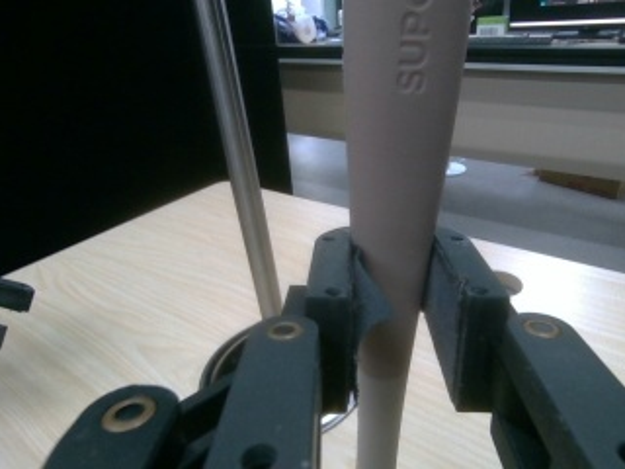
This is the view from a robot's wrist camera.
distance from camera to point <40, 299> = 0.527 metres
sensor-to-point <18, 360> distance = 0.438 metres
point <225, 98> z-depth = 0.261 metres
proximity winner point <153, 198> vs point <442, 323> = Point <442, 323>
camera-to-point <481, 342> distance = 0.072 metres
